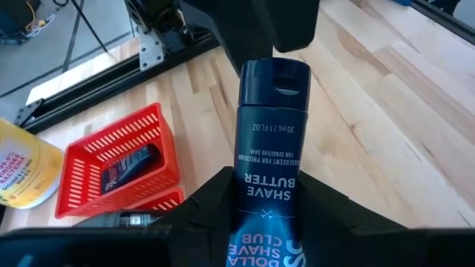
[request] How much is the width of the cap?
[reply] Approx. 1.7 centimetres.
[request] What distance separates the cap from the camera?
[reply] Approx. 8.6 centimetres.
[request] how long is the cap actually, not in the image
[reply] Approx. 2.6 centimetres.
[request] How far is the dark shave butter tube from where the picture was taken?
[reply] Approx. 8.6 centimetres.
